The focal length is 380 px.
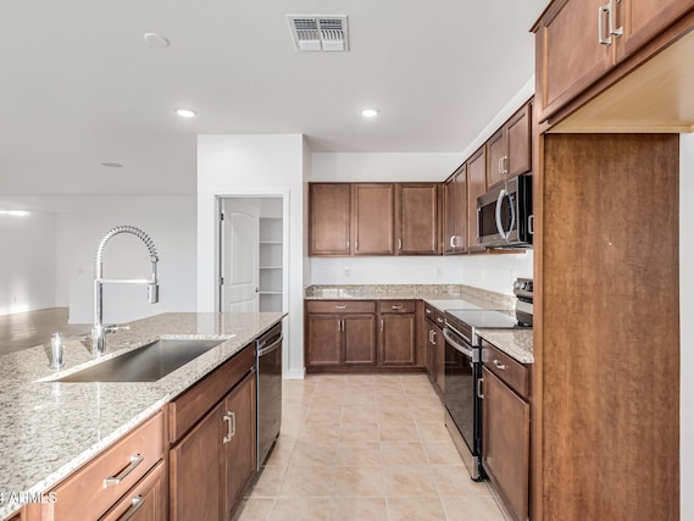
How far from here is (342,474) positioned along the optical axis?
94.2 inches

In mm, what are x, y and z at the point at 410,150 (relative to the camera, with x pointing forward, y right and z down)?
(4801, 812, -1394)

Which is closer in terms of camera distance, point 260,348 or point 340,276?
point 260,348

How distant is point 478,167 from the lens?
10.2 ft

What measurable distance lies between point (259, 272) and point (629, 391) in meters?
4.43

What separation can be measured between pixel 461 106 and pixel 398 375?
2932mm

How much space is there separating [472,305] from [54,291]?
464 inches

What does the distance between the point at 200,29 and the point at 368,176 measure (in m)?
2.85

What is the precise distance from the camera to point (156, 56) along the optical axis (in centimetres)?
263

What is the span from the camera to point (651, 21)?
3.17 feet

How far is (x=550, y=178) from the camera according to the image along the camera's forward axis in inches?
63.0

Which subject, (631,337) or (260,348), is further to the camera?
(260,348)

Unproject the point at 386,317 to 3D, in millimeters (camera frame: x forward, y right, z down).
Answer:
(4365, 456, 660)

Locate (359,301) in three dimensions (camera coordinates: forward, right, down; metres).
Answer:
(4.37, 0.15, 0.48)

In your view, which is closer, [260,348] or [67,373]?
[67,373]

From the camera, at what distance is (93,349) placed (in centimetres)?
172

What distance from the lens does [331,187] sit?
15.1 ft

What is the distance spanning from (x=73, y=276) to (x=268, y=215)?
234 inches

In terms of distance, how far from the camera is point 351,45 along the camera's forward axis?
2434 mm

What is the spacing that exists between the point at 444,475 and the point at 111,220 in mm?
8977

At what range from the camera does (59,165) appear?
5844 mm

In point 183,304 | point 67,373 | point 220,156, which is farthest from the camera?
point 183,304

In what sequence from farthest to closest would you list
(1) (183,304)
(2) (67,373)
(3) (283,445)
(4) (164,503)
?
(1) (183,304) → (3) (283,445) → (2) (67,373) → (4) (164,503)
